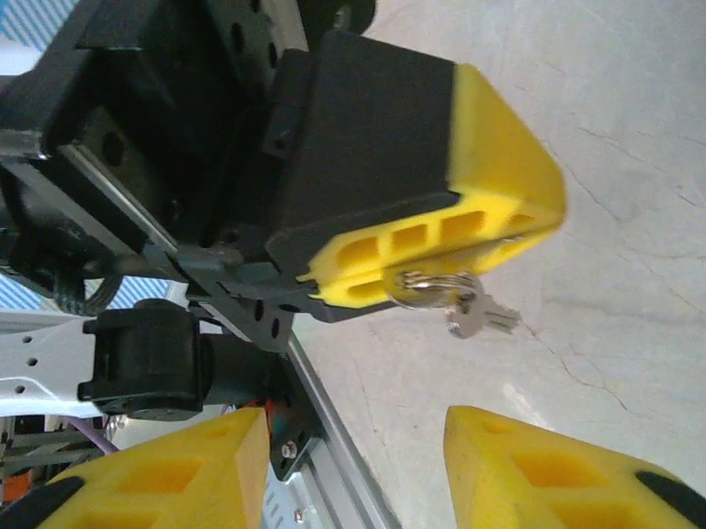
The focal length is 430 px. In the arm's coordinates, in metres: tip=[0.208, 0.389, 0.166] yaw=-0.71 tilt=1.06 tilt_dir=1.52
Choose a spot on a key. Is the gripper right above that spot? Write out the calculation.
Key: pixel (472, 310)
Spot straight below the gripper: (613, 410)
Error right in the image: about 0.013 m (measured parallel to the ground, though from here the point appears left of the landing spot)
Error up in the image: about 0.028 m
Image right, in the arm's axes = (cos(yaw), sin(yaw)) = (cos(-0.71), sin(-0.71)) = (0.758, -0.652)
Image up, in the arm's axes = (-sin(yaw), cos(yaw)) = (0.652, 0.758)
Move = error right * image right + error up * image up = 0.013 * (0.758, -0.652) + 0.028 * (0.652, 0.758) = (0.028, 0.013) m
Target = tip + move = (0.208, 0.389) + (0.028, 0.013) = (0.236, 0.402) m
Length of the move = sqrt(0.028^2 + 0.013^2) = 0.031 m
Lined up (within 0.02 m)? 0.031 >= 0.02, so no
